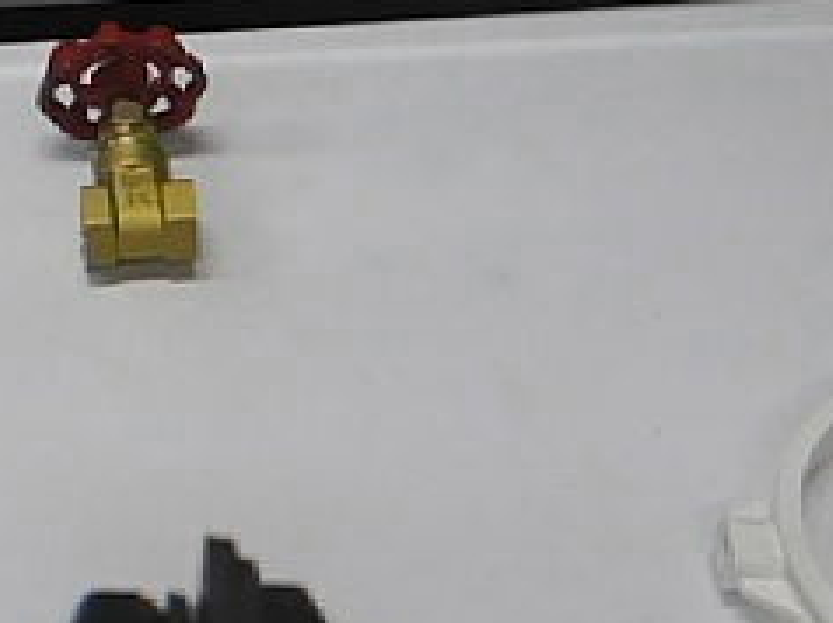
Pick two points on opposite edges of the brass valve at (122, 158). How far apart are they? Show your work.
Actual span ≈ 7.2 cm
Opposite edges: (122, 29), (122, 264)
Span in pixels = 264 − 29 = 235 px
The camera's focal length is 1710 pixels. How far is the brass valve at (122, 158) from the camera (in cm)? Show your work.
Depth = focal length × actual span / span in pixels = 1710 × 7.2 / 235 = 52.4 cm
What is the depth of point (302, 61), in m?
0.586
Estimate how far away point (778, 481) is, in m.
0.432
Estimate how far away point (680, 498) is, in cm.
44.7
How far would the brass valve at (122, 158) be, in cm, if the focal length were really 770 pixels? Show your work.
Depth = focal length × actual span / span in pixels = 770 × 7.2 / 235 = 23.6 cm
